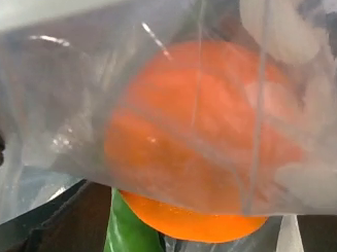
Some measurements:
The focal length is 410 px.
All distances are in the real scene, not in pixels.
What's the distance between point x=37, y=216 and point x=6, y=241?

It comes to 1.6 centimetres.

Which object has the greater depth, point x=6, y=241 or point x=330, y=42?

It's point x=330, y=42.

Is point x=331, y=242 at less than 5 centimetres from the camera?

No.

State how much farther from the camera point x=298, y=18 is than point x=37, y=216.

6.2 centimetres farther.

